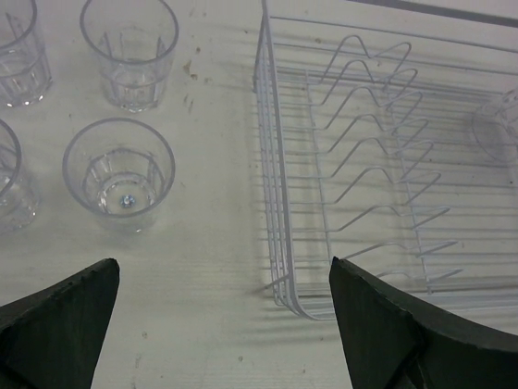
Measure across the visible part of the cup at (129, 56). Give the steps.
Actual size ≈ 6.6 cm
Edge pixels: (95, 56), (173, 56)
Size in pixels = 173 - 95 = 78 px
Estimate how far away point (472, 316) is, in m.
0.410
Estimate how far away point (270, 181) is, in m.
0.395
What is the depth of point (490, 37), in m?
0.552
